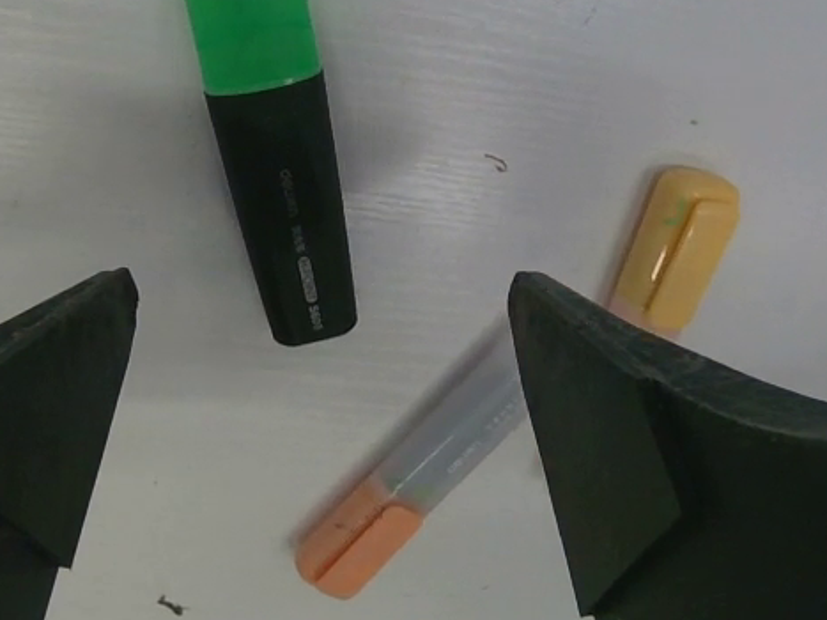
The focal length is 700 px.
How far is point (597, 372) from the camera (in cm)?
10.0
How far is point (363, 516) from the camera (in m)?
0.214
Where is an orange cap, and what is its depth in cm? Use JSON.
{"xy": [369, 527], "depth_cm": 21.3}
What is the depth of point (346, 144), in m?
0.176
